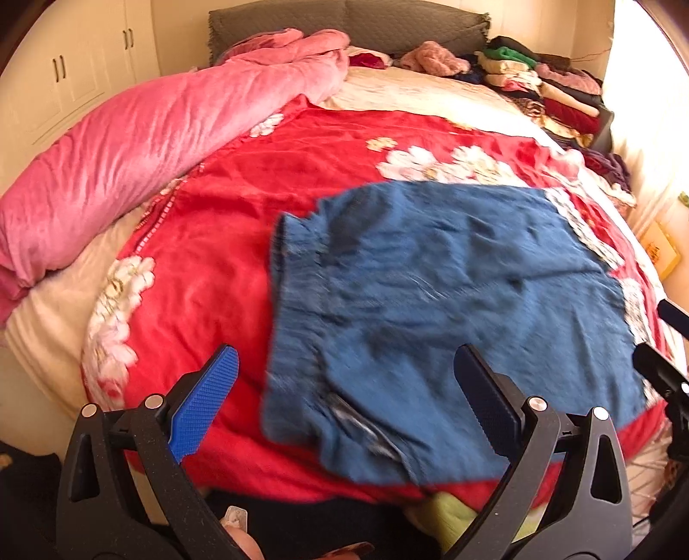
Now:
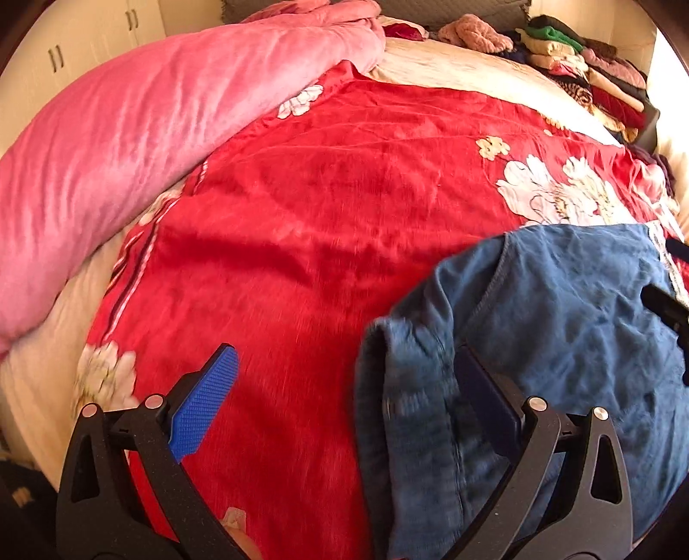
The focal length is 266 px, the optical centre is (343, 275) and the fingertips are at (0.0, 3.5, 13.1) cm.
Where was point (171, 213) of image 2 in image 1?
[184, 185]
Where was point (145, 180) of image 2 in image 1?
[163, 170]
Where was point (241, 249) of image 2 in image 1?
[225, 200]
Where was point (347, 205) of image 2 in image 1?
[282, 179]
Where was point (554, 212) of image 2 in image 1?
[421, 176]
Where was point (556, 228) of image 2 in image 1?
[414, 182]
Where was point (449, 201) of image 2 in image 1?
[341, 174]
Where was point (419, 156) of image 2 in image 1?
[326, 152]
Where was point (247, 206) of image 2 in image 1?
[228, 181]
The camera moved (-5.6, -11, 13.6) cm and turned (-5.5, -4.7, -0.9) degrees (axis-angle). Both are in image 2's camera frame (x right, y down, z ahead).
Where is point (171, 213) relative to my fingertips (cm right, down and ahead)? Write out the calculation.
Same point in image 1: (184, 185)
Lens distortion: too large to triangulate
Depth ≈ 18.0 cm
Right of the camera ≈ -14.1 cm
Down from the camera ≈ -5.0 cm
From the fingertips = (right, down, depth) - fingertips = (-14.1, -5.0, 18.0) - (0.0, 3.5, 13.1) = (-14.1, -8.5, 4.9) cm
Is that point where the fingertips would close? no
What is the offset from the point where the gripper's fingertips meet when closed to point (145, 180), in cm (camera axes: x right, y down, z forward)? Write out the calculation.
Same point in image 1: (163, 170)
Lens distortion: too large to triangulate
Depth ≈ 21.3 cm
Right of the camera ≈ -21.3 cm
Down from the camera ≈ -10.2 cm
From the fingertips = (right, down, depth) - fingertips = (-21.3, -10.2, 21.3) - (0.0, 3.5, 13.1) = (-21.3, -13.7, 8.2) cm
Is that point where the fingertips would close? no
